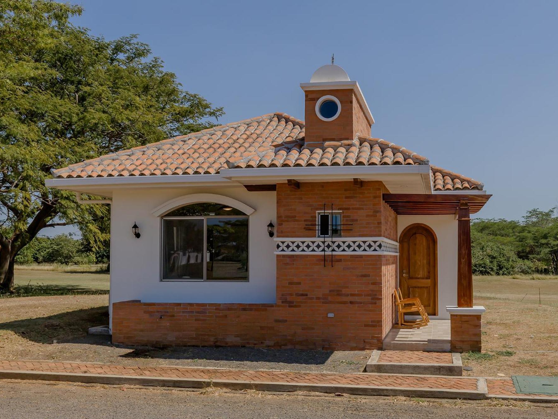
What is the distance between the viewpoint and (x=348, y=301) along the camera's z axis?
10748 millimetres

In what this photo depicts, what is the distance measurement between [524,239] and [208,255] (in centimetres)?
3854

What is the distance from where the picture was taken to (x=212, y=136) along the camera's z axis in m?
14.3

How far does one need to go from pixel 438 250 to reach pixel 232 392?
795 centimetres

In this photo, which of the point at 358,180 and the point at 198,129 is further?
the point at 198,129

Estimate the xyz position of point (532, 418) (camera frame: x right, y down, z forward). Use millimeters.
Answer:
(2791, 2303, 6844)

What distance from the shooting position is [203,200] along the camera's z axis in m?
12.1

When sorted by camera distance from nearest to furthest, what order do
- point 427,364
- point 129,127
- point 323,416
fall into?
1. point 323,416
2. point 427,364
3. point 129,127

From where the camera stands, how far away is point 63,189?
39.4 ft

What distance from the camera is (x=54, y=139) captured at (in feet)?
72.8

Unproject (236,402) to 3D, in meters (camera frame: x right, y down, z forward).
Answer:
(-0.53, 2.39, 7.73)

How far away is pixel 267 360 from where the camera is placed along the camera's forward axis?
32.7 feet

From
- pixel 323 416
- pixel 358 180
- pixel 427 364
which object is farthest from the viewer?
pixel 358 180

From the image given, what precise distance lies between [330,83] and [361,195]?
2.30 metres

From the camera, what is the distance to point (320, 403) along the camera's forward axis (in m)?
7.66

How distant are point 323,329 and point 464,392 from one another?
3367mm

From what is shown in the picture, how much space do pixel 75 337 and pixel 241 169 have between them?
4.97 m

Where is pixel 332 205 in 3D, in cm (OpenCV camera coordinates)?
(93, -7, 1092)

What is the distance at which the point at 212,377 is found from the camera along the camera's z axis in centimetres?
876

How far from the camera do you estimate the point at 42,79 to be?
21.8m

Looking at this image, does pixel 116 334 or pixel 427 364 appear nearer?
pixel 427 364

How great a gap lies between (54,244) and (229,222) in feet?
147

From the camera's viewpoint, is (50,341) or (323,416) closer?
(323,416)
